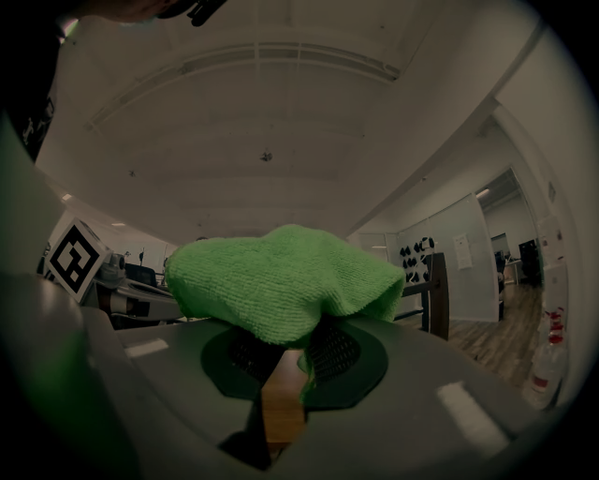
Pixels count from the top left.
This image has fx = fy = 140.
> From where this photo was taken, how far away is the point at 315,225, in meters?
~5.54 m
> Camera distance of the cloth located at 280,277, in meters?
~0.07 m
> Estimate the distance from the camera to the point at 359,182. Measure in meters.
~2.48 m
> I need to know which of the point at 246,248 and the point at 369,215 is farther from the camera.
The point at 369,215
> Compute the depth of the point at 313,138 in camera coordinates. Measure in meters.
~2.39 m
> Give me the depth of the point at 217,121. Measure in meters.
~1.86 m
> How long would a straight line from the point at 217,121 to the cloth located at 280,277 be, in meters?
~3.03 m
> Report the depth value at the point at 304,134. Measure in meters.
~2.31 m
